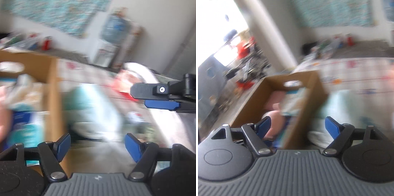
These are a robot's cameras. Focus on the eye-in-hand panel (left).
### How much is the distance from the packets seen at (27, 107) to the spot at pixel (190, 11)?
1: 1.54 metres
2: 2.78 metres
2

### please estimate depth for the packets seen at (27, 107)
1: 0.61 metres
2: 0.29 metres
3: 0.14 metres
2

### Depth-wise, how much farther is the spot at pixel (53, 37) than the spot at pixel (116, 162)?
1: 2.09 metres
2: 1.41 metres
2

### I need the actual distance from the spot at pixel (53, 37) to the spot at pixel (51, 35), not the on-screen one.
1: 0.02 metres
2: 0.03 metres
3: 0.05 metres
4: 0.07 metres
3

### Can you tell how far the spot at pixel (72, 50) is from the camera?
1: 1.87 metres
2: 10.20 metres
3: 3.29 metres
4: 5.79 metres
1

### Work out how far the spot at pixel (51, 35) is from the camera's viewpoint.
1: 1.64 metres
2: 0.92 metres
1

### the spot at pixel (3, 24) further from lens than the spot at pixel (190, 11)
1: No
2: Yes
1

